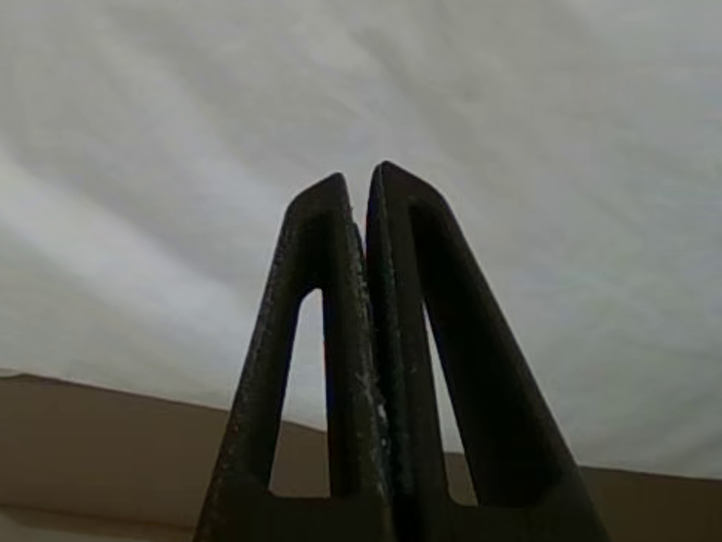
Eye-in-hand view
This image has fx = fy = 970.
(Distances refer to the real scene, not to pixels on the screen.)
[request] what is distance between the spot at column 113, row 224 and the spot at column 581, row 276
[reply] 7.2 inches
[request] how far away is the spot at column 198, row 116 from the camera in this shot
[reply] 14.7 inches
[request] How far back from the lens is the spot at column 167, row 509?
[reply] 30.6 inches
